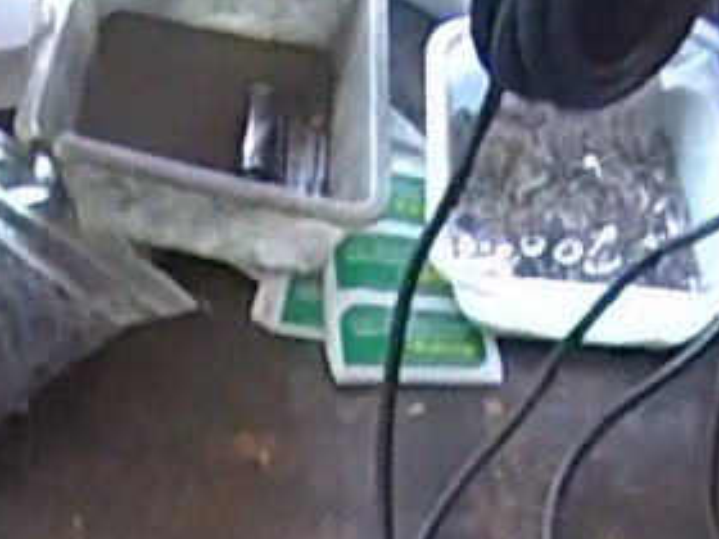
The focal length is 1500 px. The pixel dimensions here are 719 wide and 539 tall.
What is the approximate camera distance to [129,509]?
777 millimetres

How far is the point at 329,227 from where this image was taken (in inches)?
34.55

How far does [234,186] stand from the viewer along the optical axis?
2.750ft

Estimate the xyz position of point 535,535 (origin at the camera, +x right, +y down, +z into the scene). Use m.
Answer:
(0.091, 0.138, 0.789)

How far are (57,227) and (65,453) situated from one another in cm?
12.4

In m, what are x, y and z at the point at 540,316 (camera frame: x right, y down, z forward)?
(0.104, 0.028, 0.883)

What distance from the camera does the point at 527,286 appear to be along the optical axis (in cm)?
89.7

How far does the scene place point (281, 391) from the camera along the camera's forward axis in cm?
85.3

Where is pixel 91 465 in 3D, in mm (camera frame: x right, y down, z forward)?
(-144, 106, 796)

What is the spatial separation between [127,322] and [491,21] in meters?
0.402

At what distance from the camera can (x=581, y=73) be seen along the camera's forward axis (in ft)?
1.506

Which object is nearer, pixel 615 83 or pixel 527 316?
pixel 615 83

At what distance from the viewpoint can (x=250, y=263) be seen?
90.9 centimetres

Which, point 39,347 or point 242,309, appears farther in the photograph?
point 242,309

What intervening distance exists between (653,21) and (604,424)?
0.404m

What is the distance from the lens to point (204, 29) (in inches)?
41.63

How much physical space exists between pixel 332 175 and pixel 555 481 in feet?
0.850

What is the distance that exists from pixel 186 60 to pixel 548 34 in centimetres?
60.3

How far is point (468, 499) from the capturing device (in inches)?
31.59

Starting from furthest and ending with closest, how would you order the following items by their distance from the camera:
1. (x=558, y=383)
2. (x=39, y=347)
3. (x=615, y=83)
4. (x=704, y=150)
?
(x=704, y=150)
(x=558, y=383)
(x=39, y=347)
(x=615, y=83)

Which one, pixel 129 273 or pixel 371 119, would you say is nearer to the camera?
pixel 129 273

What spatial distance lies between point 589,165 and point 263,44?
0.241 m

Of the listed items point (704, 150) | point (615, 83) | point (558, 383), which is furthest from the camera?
point (704, 150)
